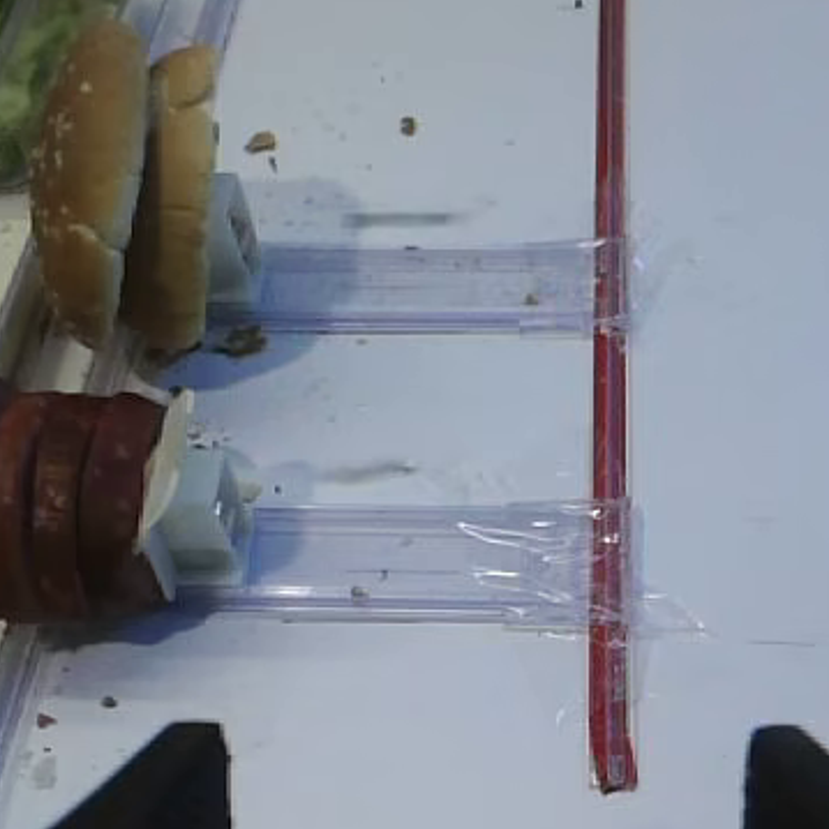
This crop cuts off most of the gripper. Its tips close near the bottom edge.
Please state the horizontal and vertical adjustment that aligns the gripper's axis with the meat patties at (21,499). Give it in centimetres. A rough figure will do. left by 11 centimetres, then down by 2 centimetres
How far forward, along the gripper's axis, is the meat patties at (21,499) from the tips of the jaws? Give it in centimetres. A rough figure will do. 14 centimetres
